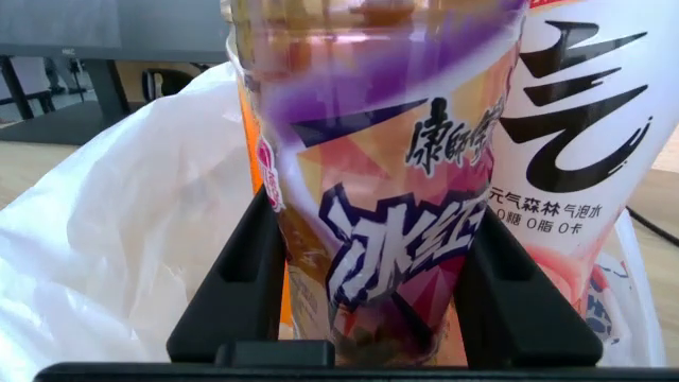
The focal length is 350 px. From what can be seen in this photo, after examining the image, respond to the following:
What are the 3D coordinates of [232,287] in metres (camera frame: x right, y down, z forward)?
(-0.024, 0.022, 0.077)

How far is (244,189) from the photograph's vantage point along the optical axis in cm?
20.5

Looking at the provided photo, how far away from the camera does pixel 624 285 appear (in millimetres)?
160

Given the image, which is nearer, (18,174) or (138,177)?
(138,177)

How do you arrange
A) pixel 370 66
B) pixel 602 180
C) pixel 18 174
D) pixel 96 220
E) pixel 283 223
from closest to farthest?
1. pixel 370 66
2. pixel 283 223
3. pixel 602 180
4. pixel 96 220
5. pixel 18 174

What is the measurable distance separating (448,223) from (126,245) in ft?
0.47

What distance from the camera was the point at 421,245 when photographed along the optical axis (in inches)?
3.05

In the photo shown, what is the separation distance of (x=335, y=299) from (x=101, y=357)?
0.283 feet

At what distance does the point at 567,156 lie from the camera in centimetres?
10.5

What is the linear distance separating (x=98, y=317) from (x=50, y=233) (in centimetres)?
3.6

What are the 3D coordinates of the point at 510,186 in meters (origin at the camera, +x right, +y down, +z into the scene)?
(0.059, -0.001, 0.119)

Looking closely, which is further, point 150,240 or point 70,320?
point 150,240

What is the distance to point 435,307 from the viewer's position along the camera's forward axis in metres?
0.09

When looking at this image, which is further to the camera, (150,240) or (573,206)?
(150,240)

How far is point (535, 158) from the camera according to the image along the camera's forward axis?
0.11 m

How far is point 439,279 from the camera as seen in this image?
8.7 cm

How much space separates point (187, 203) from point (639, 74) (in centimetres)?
18.9

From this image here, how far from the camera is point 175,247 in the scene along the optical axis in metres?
0.18

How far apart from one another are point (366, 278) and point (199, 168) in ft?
0.45

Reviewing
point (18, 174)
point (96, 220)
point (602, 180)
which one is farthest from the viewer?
point (18, 174)

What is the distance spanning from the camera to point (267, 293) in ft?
0.26

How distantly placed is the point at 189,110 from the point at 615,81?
0.17m

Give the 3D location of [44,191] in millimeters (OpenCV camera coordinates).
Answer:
(-109, 0, 127)
